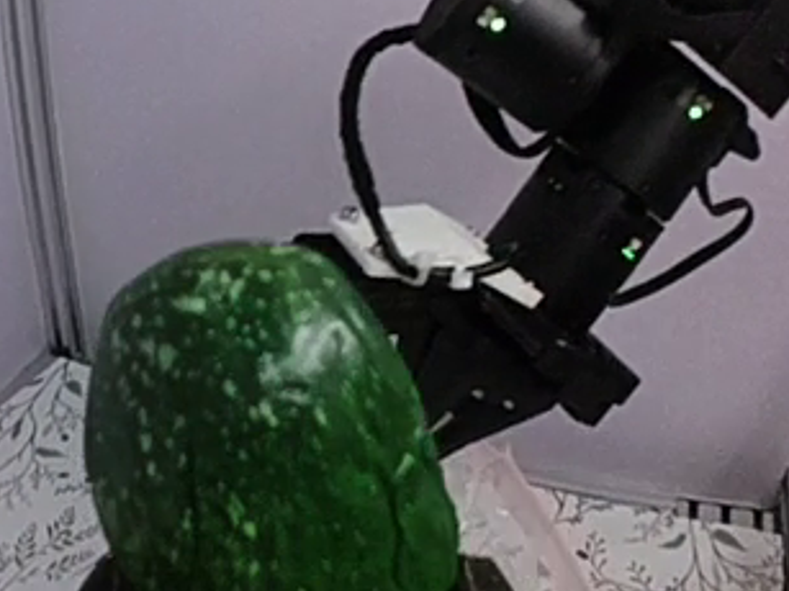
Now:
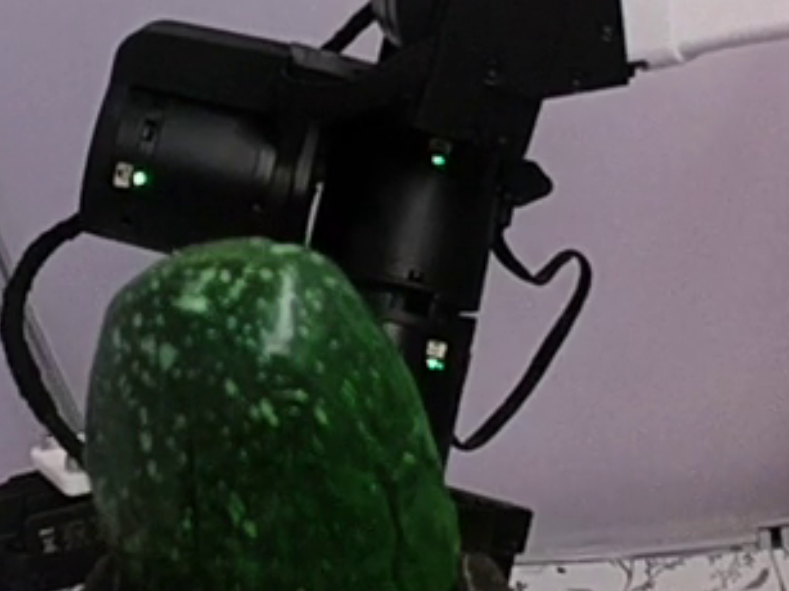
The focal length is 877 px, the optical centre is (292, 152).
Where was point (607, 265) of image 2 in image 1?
hidden
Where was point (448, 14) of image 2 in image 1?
moved
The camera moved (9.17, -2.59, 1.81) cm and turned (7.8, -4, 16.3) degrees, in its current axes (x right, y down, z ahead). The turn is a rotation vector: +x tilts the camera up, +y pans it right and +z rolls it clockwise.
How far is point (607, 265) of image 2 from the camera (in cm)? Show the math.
Same point in image 1: hidden, so can't triangulate
Depth by eye ≈ 59.5 cm
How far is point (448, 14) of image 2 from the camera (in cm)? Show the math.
Same point in image 1: it moved, so can't triangulate
Depth by eye ≈ 22.5 cm
